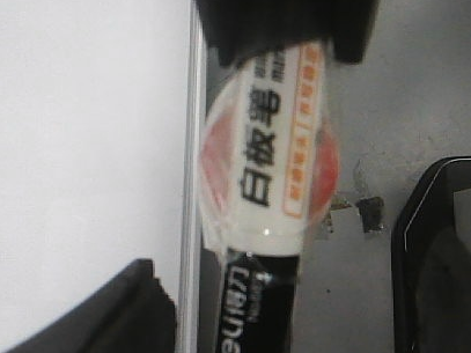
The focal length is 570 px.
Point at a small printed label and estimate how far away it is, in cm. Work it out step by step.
Position in the image: (251, 352)
Edge pixels: (218, 325), (288, 332)
Span in the image = √((288 - 218)² + (332 - 325)²) = 70 px
True span ≈ 1.3 cm
Depth = focal length × true span / span in the image = 570 × 1.3 / 70 = 10.6 cm
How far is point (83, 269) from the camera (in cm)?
34.7
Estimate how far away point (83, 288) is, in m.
0.345
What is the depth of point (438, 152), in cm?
109.8
